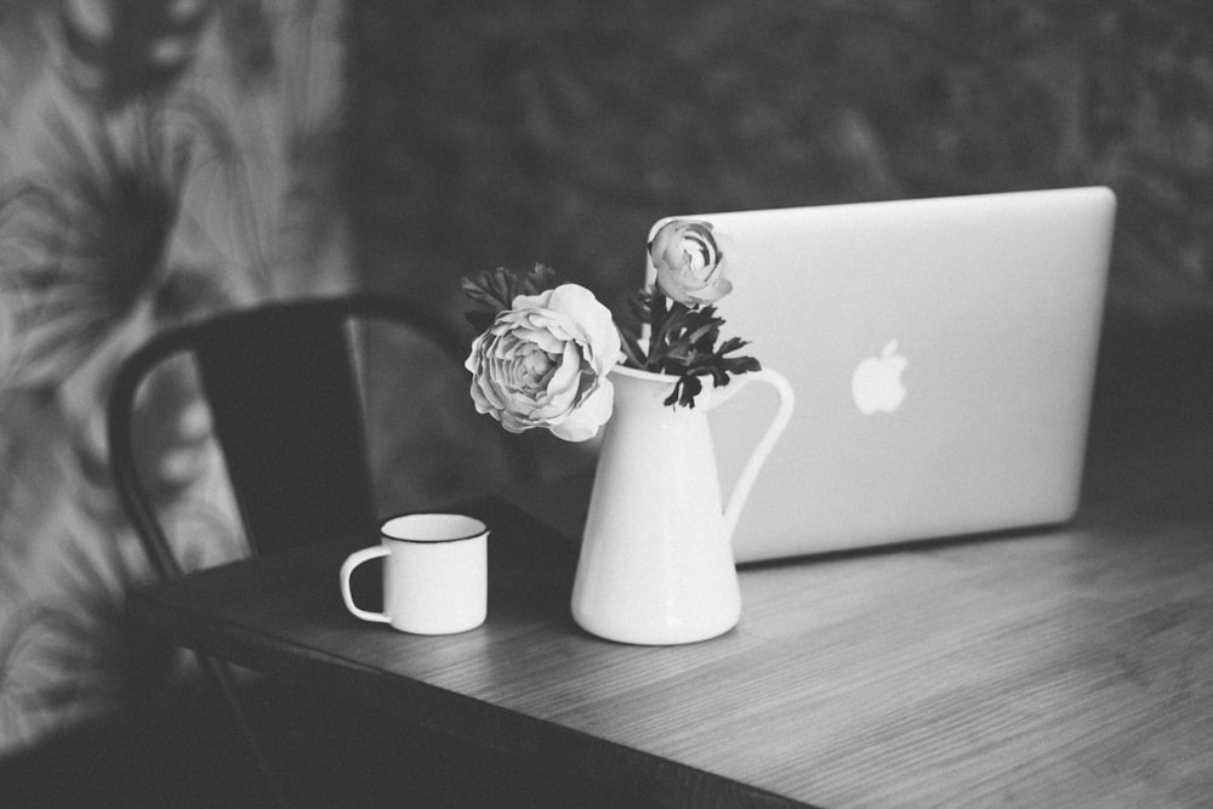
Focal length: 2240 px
The rose bud flower at (547, 364) is how far from the camera? -> In camera coordinates, the rose bud flower at (547, 364) has a depth of 4.1 feet.
Which is nearer in depth, the white ceramic pitcher vase or the chair backrest? -> Of the white ceramic pitcher vase and the chair backrest, the camera is closer to the white ceramic pitcher vase.
Tell me how far into the scene the white enamel cup sits, measured from the camera. -> From where the picture was taken, the white enamel cup is about 4.4 feet away.
